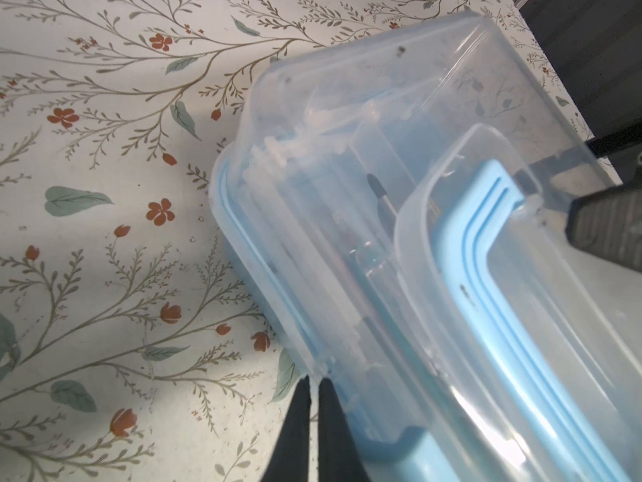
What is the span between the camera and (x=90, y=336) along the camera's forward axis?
14.1 centimetres

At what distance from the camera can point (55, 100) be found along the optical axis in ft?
0.547

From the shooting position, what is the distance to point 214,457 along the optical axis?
0.146 meters

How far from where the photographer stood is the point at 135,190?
169mm

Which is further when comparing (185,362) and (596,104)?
(596,104)

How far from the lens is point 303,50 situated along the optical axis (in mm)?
259

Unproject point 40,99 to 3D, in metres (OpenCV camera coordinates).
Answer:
(-0.175, -0.083, 0.164)

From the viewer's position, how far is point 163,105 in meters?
0.192

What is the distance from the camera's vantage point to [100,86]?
0.180 m

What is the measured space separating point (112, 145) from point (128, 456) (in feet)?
0.551

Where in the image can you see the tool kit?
(344,200)

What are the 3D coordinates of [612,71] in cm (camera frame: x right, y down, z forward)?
(47.0, -25.6, 45.0)

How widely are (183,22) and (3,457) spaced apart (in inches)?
10.96

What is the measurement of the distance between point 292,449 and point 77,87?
23.6cm

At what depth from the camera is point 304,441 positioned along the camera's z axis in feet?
0.221

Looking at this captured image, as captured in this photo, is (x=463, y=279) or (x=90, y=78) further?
(x=90, y=78)

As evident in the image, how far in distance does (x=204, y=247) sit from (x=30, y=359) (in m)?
0.096

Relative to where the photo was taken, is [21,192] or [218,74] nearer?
[21,192]
